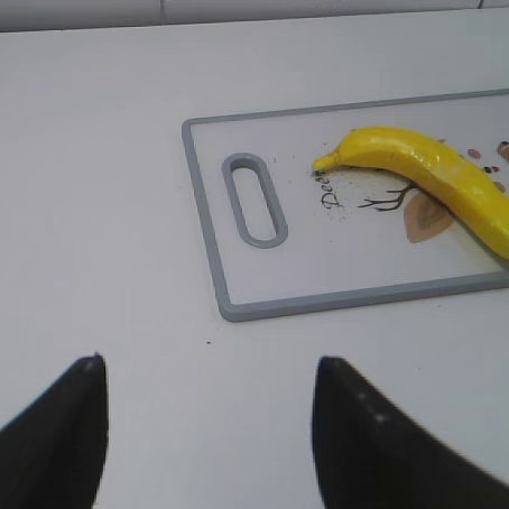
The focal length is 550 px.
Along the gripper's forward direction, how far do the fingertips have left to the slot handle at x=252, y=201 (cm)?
Looking down the gripper's axis, the fingertips are behind the slot handle at x=252, y=201 by 35.3 cm.

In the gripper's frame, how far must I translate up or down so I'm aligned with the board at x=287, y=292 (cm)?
The up/down move of the end effector in its own frame that lines it up with the board at x=287, y=292 is 9.7 cm down.

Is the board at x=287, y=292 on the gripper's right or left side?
The side of the gripper that the board at x=287, y=292 is on is the right.

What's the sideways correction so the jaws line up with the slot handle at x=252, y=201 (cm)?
The side offset from the fingertips to the slot handle at x=252, y=201 works out to 4.1 cm to the right.

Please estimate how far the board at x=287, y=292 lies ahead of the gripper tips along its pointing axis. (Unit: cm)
The approach depth from the fingertips to the board at x=287, y=292 is about 26.9 cm.

